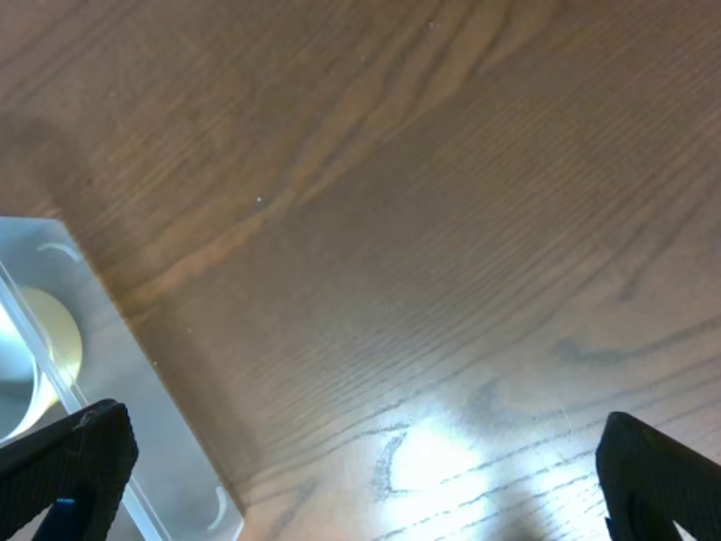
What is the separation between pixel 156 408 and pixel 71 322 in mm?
96

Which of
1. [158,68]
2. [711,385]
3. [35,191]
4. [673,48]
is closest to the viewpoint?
[673,48]

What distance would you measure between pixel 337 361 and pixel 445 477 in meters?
0.12

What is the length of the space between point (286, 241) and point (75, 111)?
0.642ft

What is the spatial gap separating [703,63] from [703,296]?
146mm

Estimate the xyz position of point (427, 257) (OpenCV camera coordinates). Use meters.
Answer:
(0.047, -0.009, 0.343)

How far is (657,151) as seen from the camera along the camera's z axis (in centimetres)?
30.8

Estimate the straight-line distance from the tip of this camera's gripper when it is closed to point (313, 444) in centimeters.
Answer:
30.2

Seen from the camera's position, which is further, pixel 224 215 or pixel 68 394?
pixel 224 215

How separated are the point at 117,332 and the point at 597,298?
36.0 centimetres

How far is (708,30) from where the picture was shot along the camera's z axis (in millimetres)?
294

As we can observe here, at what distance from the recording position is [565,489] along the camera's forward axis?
34.8cm

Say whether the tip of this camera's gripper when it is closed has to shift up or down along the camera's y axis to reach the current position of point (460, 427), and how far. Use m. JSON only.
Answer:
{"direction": "down", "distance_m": 0.080}

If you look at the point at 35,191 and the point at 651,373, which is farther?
the point at 35,191

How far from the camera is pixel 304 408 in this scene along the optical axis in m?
0.37

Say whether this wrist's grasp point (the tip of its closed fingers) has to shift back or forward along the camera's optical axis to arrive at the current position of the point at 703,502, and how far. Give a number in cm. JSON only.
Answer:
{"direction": "back", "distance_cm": 2.9}

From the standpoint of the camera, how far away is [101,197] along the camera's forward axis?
38.1cm

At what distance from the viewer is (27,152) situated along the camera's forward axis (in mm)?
386

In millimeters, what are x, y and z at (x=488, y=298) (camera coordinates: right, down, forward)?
(89, 19, 339)

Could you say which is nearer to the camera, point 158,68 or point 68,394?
point 68,394

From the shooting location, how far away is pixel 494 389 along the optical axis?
1.139 feet

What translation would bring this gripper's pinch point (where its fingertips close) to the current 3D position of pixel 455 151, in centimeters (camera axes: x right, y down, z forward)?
(6.5, -11.5, 23.5)

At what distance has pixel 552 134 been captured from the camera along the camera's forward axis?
0.32 m

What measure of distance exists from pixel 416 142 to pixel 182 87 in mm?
178

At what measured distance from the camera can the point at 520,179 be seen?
32.5cm

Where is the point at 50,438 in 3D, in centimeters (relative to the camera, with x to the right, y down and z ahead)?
(-5.1, 2.7, 7.9)

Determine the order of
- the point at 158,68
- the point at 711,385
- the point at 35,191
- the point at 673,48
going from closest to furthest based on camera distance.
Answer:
1. the point at 673,48
2. the point at 711,385
3. the point at 158,68
4. the point at 35,191
